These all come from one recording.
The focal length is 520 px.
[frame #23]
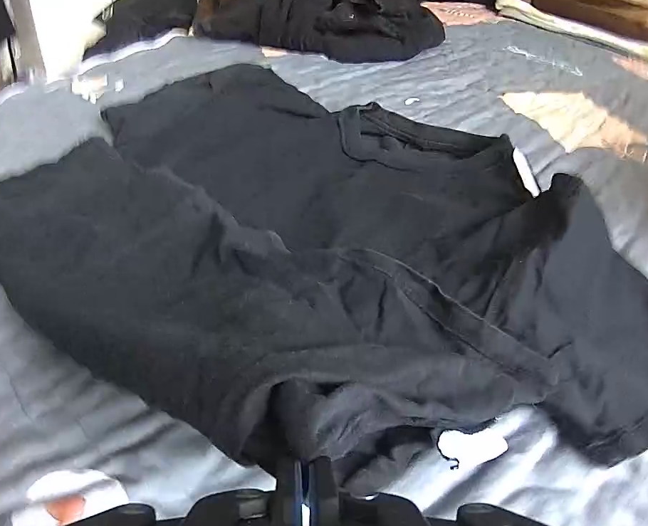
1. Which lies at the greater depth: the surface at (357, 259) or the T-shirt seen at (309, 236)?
the T-shirt seen at (309, 236)
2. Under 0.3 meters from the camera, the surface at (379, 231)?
no
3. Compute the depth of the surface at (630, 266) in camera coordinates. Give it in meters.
roughly 0.39 meters
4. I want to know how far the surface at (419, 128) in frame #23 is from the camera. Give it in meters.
roughly 0.59 meters
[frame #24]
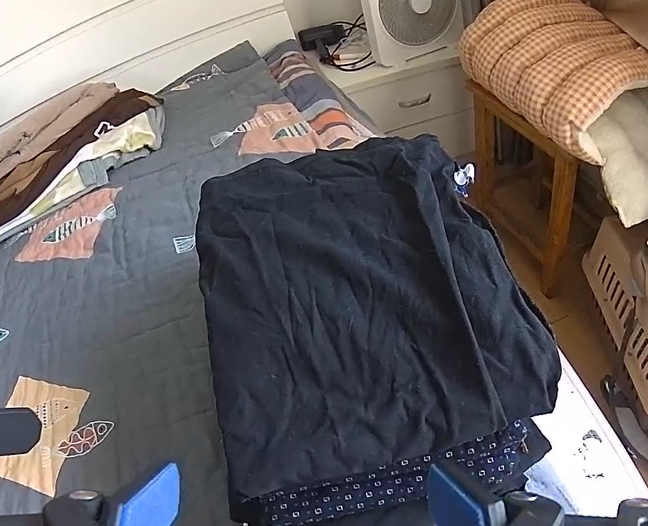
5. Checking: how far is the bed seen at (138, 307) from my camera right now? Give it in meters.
roughly 0.91 meters
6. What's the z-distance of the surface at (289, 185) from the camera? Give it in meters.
roughly 0.57 meters
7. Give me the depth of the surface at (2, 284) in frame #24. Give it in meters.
roughly 1.07 meters
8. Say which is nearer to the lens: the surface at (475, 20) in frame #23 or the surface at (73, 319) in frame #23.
the surface at (73, 319) in frame #23
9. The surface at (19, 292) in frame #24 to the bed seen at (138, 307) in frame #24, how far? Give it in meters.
roughly 0.36 meters
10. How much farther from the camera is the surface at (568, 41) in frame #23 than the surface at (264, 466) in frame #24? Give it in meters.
0.74 meters
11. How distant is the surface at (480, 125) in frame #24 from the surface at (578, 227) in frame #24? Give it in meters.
roughly 0.38 meters
